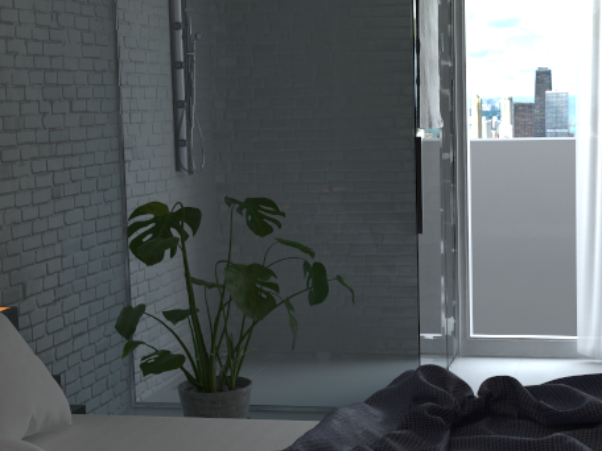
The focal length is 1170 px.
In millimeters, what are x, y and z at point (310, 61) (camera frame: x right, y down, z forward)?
(47, -741, 5276)

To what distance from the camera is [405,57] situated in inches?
203

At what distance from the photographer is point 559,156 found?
6243mm

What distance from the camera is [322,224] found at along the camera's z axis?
535 centimetres

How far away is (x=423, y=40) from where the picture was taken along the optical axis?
17.4 ft

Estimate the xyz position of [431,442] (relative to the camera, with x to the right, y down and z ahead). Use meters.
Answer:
(0.35, 0.58, 3.09)

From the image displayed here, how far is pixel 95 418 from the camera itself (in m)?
3.85

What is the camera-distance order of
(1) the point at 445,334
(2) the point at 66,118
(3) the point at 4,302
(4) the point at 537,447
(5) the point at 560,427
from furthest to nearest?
(1) the point at 445,334 > (2) the point at 66,118 > (3) the point at 4,302 > (5) the point at 560,427 > (4) the point at 537,447

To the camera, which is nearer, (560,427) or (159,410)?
(560,427)

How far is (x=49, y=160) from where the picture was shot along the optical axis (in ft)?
16.1

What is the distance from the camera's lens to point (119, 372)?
5.56 metres

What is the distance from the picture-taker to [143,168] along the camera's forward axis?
5551 mm

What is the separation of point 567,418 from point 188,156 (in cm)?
285

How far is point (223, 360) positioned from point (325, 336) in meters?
0.51

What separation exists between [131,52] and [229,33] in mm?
480

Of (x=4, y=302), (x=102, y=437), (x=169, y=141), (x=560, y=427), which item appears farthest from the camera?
(x=169, y=141)

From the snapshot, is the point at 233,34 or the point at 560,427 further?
the point at 233,34

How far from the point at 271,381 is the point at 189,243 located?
752 millimetres

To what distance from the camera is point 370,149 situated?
525 cm

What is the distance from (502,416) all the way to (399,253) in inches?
80.6

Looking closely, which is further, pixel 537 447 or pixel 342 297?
pixel 342 297

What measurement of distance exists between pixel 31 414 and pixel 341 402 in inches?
85.7

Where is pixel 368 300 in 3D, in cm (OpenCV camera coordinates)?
(31, 34, 533)
